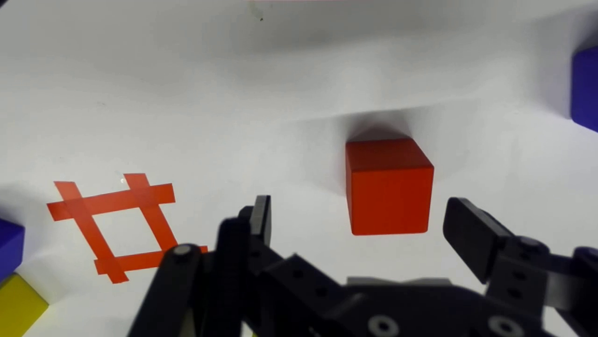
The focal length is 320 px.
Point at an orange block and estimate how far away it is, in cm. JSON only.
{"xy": [391, 201], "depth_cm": 20.3}
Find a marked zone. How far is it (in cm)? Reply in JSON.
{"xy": [111, 202], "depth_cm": 27.7}
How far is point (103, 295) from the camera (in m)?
0.328
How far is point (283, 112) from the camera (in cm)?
23.4
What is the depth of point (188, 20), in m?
0.210
